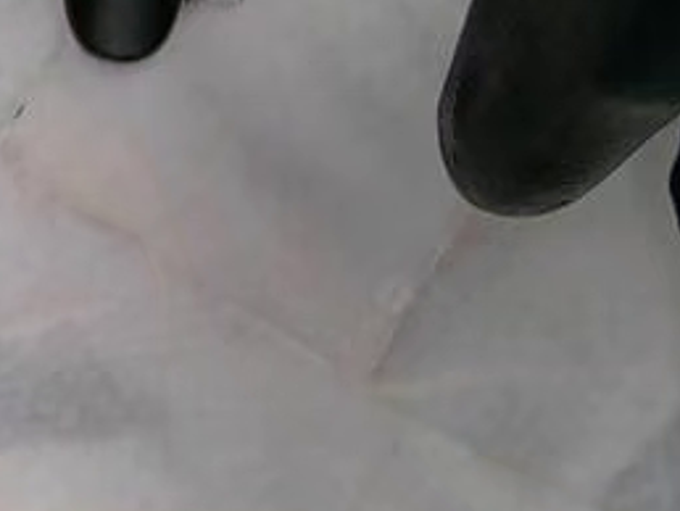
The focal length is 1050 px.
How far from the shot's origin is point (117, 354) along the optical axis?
63.2 centimetres

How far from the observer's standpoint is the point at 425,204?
0.669 meters

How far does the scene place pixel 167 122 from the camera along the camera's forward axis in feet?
2.019

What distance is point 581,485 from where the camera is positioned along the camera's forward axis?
0.721m

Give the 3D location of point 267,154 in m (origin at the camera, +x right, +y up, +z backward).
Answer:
(-0.045, 0.060, -0.634)

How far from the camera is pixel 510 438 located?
0.706 m

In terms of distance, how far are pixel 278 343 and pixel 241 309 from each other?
0.032 m

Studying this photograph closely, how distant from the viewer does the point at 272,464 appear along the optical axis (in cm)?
66.5

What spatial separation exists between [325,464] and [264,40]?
0.877 feet

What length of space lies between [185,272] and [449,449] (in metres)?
0.207

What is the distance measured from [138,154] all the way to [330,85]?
122 millimetres

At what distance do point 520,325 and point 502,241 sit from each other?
0.057 metres

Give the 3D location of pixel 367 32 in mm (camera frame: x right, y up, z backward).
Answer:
(15, 132, -637)

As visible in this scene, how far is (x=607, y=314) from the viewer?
719mm

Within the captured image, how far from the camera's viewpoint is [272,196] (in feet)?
2.102

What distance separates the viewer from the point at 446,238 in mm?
677

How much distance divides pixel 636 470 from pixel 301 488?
0.736ft

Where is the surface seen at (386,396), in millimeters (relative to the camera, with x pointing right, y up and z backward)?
(27, -90, -681)
